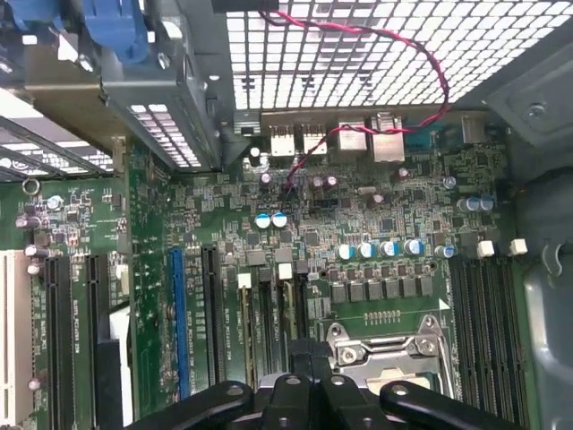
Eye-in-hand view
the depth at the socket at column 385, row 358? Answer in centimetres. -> Depth: 19.8 centimetres.
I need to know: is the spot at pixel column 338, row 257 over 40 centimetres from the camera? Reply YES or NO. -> NO.
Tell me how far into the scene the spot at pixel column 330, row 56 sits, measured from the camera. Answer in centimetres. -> 12.7 centimetres from the camera.
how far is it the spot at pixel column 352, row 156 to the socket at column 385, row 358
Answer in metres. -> About 0.114 metres, straight-line.
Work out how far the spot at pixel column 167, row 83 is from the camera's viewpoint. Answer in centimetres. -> 9.8 centimetres, roughly.
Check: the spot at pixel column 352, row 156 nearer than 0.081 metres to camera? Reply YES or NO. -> NO.
